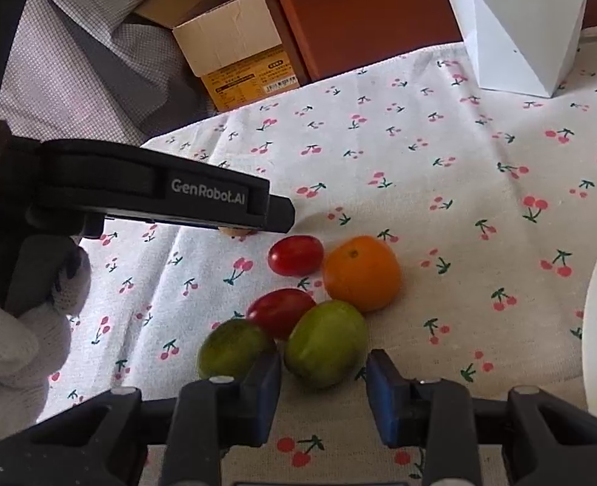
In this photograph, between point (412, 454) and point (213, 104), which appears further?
point (213, 104)

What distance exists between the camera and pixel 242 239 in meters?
0.255

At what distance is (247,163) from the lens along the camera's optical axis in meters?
0.316

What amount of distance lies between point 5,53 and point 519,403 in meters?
0.165

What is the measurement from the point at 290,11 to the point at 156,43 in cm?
21.8

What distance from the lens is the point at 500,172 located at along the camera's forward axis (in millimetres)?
215

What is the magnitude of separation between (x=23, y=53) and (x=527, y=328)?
0.518 meters

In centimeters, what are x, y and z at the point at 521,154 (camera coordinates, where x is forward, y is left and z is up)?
(22.3, -12.1, 4.9)

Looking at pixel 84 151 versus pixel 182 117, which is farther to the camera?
pixel 182 117

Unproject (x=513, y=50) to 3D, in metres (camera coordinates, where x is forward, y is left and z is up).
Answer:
(0.243, -0.133, 0.122)

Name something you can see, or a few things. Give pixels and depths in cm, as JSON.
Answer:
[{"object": "green fruit", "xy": [326, 341], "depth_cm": 16.0}]

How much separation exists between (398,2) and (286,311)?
0.875ft

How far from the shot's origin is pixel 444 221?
0.210m

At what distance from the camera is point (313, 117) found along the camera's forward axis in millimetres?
335

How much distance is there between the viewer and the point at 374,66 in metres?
0.351

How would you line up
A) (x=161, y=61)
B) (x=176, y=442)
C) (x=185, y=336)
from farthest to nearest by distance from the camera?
(x=161, y=61)
(x=185, y=336)
(x=176, y=442)

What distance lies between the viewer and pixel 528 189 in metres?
0.204

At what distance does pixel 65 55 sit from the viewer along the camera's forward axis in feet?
1.351
